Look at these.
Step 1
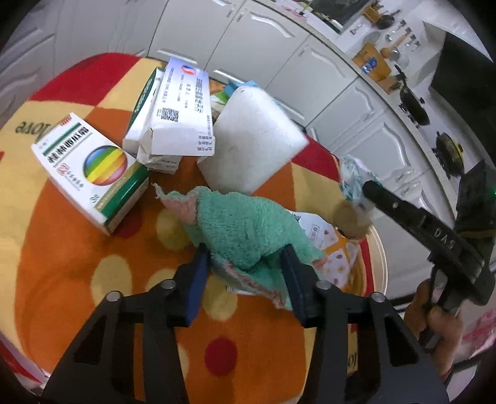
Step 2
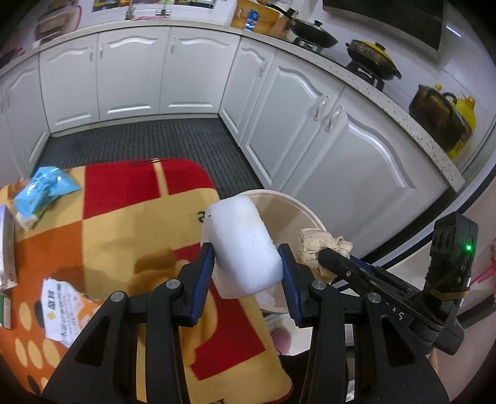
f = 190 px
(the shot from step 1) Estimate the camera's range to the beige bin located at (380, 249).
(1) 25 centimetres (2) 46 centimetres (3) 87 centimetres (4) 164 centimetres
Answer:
(2) 46 centimetres
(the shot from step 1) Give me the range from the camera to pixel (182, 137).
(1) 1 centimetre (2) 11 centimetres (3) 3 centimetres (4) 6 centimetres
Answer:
(2) 11 centimetres
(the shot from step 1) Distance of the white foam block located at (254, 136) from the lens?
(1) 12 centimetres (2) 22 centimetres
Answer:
(1) 12 centimetres
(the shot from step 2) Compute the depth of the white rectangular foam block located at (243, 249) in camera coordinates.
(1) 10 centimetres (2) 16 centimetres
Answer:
(1) 10 centimetres
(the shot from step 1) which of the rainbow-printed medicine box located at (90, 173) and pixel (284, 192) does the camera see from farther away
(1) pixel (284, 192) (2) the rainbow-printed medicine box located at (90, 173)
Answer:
(1) pixel (284, 192)
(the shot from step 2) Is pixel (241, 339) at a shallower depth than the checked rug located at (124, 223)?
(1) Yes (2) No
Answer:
(1) Yes
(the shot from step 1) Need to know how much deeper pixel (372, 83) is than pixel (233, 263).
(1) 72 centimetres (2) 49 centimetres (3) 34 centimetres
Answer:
(1) 72 centimetres
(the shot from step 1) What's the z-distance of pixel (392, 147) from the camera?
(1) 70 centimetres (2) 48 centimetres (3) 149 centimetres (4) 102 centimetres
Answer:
(1) 70 centimetres
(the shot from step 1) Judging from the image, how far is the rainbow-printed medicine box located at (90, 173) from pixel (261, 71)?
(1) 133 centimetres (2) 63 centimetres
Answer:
(1) 133 centimetres
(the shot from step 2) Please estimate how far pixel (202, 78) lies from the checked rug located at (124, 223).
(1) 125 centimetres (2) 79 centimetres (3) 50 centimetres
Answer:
(1) 125 centimetres
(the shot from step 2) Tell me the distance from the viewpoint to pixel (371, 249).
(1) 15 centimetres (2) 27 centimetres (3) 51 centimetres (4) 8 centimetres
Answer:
(3) 51 centimetres
